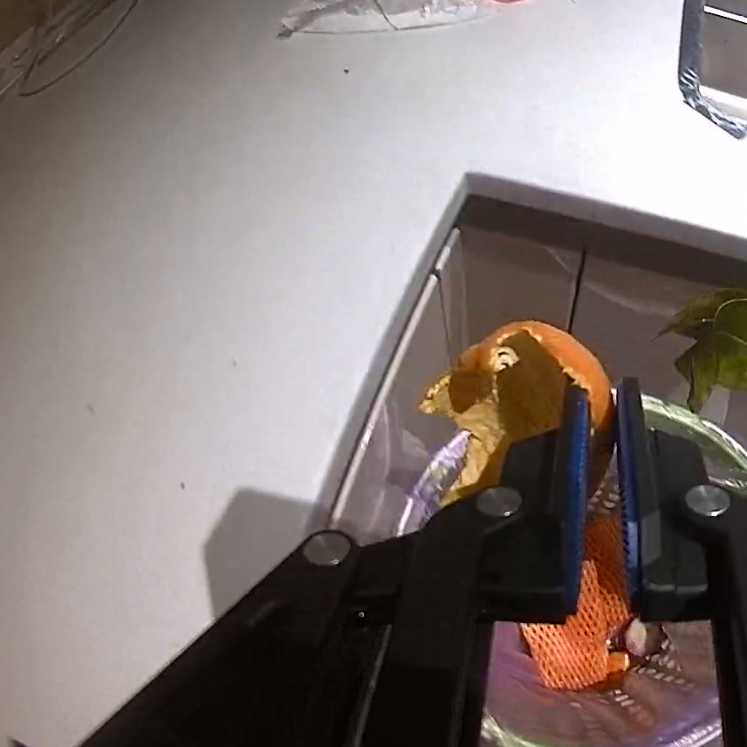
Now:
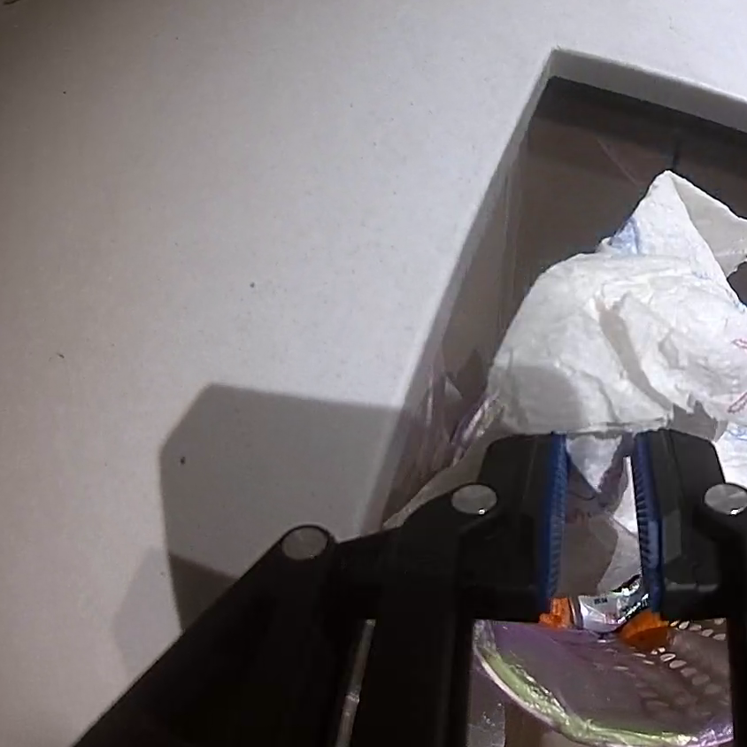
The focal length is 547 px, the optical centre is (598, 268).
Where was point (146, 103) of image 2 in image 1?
[146, 214]
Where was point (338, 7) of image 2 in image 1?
[298, 136]
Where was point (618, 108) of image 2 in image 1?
[529, 217]
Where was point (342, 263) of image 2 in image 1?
[295, 353]
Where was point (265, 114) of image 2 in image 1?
[240, 232]
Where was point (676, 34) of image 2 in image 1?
[576, 149]
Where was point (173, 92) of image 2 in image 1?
[167, 207]
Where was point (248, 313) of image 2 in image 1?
[227, 389]
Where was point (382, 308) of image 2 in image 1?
[323, 388]
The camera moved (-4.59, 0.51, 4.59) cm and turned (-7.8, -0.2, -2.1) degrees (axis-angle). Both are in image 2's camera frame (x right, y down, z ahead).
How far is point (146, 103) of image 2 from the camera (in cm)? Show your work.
Same point in image 1: (146, 214)
Lens distortion: too large to triangulate
Depth ≈ 17.5 cm
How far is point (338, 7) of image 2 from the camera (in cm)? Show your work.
Same point in image 1: (298, 136)
Lens distortion: too large to triangulate
Depth ≈ 22.0 cm
